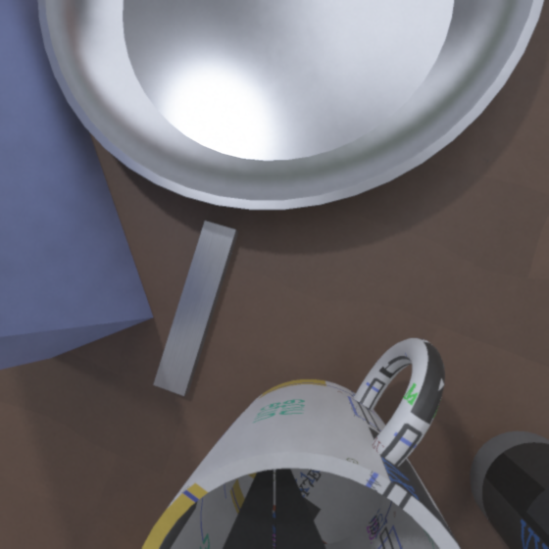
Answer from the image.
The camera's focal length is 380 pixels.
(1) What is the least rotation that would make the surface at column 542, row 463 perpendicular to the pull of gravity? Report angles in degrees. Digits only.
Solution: 90
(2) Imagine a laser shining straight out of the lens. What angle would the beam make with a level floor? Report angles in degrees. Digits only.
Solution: 82
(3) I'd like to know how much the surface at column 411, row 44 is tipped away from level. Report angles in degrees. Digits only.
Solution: 0
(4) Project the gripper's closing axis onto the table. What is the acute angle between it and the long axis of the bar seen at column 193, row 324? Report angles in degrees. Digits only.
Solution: 73
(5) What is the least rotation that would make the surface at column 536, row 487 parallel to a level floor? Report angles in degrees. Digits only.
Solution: 90
